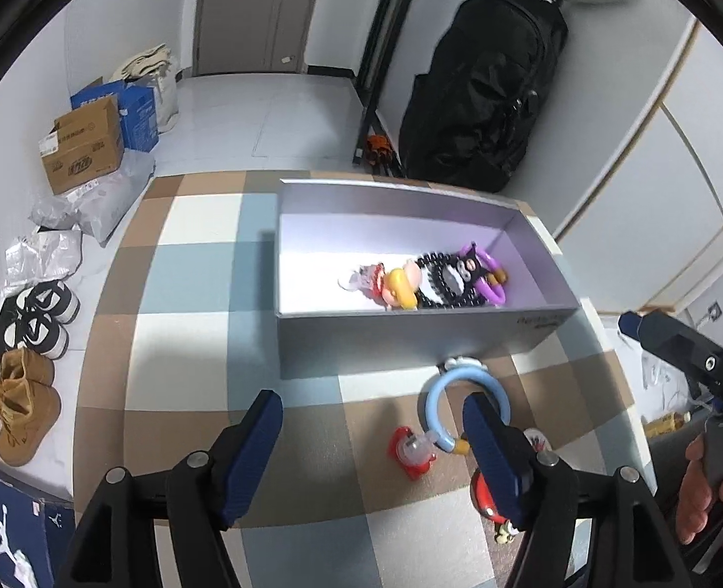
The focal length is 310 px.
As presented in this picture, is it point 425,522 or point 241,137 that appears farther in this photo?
point 241,137

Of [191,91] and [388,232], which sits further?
[191,91]

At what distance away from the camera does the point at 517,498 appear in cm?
5.7

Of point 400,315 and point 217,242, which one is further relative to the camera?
point 217,242

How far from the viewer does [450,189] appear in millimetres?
331

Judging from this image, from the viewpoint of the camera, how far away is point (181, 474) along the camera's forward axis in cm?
5.9

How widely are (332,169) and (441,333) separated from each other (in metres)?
1.047

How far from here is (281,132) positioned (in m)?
1.201

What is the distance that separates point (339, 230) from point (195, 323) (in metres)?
0.113

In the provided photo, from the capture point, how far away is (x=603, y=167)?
12.43 inches

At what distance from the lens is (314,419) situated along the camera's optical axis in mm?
153

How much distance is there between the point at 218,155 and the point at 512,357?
3.912 feet

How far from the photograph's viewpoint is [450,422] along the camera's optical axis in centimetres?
16.7

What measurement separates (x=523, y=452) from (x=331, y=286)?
0.531ft

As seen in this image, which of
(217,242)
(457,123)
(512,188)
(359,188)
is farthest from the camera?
(512,188)

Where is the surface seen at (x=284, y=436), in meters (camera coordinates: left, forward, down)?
(0.041, 0.144, 0.073)

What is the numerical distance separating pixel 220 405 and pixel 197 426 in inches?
0.69

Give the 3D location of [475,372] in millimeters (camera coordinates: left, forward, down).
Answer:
(-70, 176, 47)

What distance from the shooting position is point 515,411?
179mm

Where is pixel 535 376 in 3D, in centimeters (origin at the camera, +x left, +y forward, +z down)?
(-13.1, 19.9, 5.9)

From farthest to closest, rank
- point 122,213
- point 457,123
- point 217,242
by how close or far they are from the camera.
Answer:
point 122,213
point 457,123
point 217,242

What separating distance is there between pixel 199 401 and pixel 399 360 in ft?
0.375

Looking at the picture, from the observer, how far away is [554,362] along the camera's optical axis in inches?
8.28
